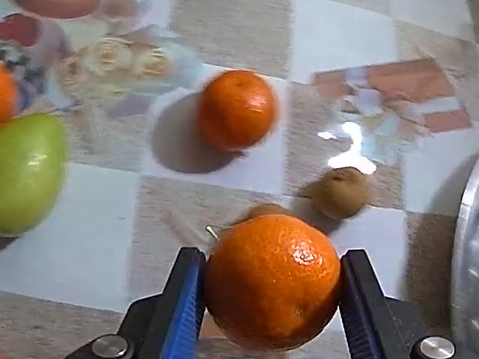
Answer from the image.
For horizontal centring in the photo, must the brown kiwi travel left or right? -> Left
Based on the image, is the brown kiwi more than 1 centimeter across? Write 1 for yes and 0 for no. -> 1
